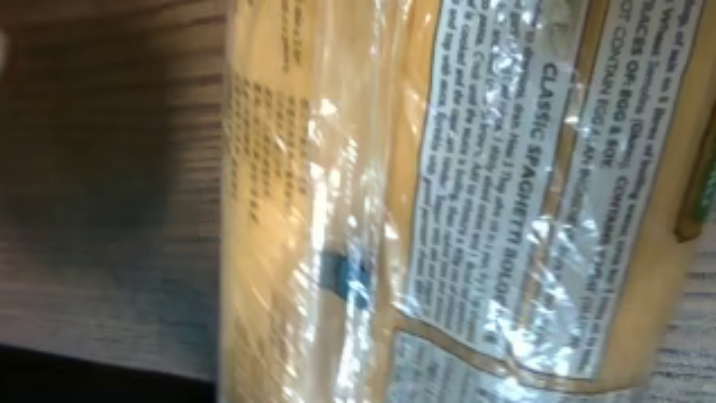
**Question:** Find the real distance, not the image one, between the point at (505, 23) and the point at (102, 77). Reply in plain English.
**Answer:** As the crow flies, the point at (505, 23) to the point at (102, 77) is 130 mm.

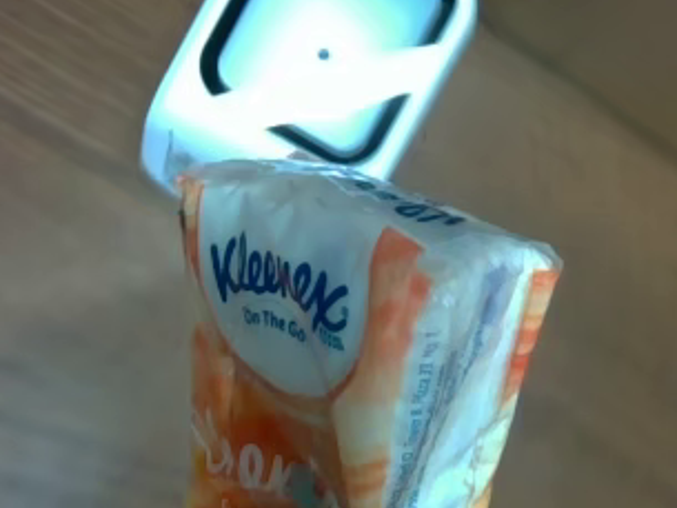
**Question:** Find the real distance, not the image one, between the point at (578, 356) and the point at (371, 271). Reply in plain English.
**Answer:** As the crow flies, the point at (578, 356) to the point at (371, 271) is 281 mm.

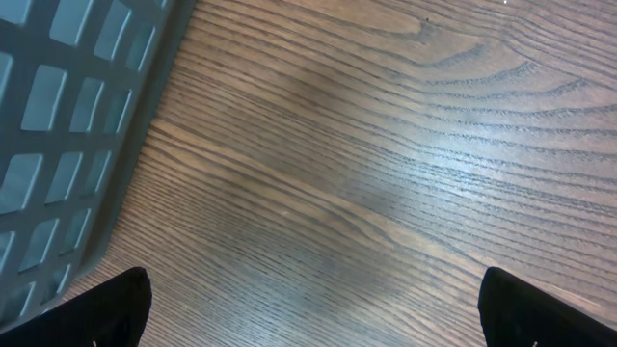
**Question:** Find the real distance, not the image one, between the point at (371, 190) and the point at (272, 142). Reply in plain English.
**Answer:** As the crow flies, the point at (371, 190) to the point at (272, 142) is 74 mm.

